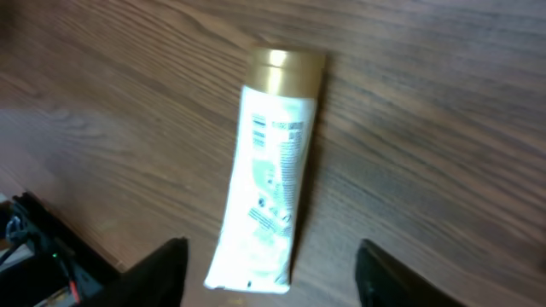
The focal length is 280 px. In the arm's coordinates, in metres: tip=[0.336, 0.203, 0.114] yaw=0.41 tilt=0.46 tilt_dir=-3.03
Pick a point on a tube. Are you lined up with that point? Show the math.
Tube: at (249, 269)
Going straight down, the gripper lands at: (343, 157)
Error right in the picture ~ -0.061 m
Error up in the picture ~ -0.093 m
Picture right, in the arm's axes = (cos(yaw), sin(yaw)) = (cos(0.41), sin(0.41)) = (0.917, 0.399)
Picture up, in the arm's axes = (-sin(yaw), cos(yaw)) = (-0.399, 0.917)
Move = error right * picture right + error up * picture up = -0.061 * (0.917, 0.399) + (-0.093) * (-0.399, 0.917) = (-0.019, -0.110) m
Target = tip + move = (0.336, 0.203) + (-0.019, -0.110) = (0.317, 0.093) m
Length of the move = sqrt((-0.019)**2 + (-0.110)**2) = 0.112 m
Lined up (within 0.02 m)? 0.112 >= 0.02, so no
